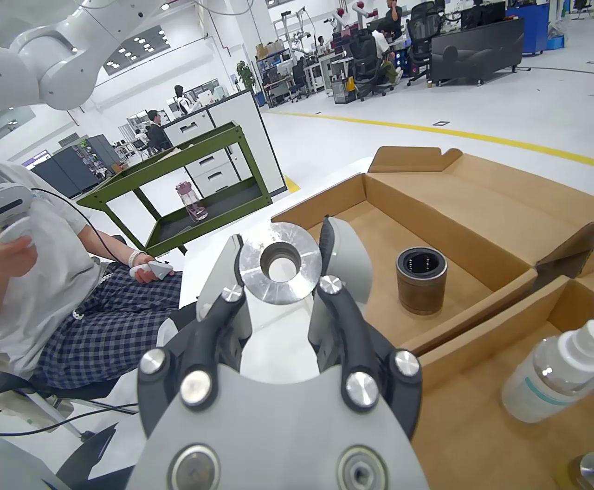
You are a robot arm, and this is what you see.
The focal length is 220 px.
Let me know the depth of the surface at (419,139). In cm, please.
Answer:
197.2 cm
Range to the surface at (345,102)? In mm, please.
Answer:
4051 mm
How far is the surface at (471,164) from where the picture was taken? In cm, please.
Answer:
44.9 cm
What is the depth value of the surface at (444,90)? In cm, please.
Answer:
288.7 cm
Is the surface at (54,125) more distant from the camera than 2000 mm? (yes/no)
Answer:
yes
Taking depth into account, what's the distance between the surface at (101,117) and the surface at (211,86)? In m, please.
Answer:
2.868 m
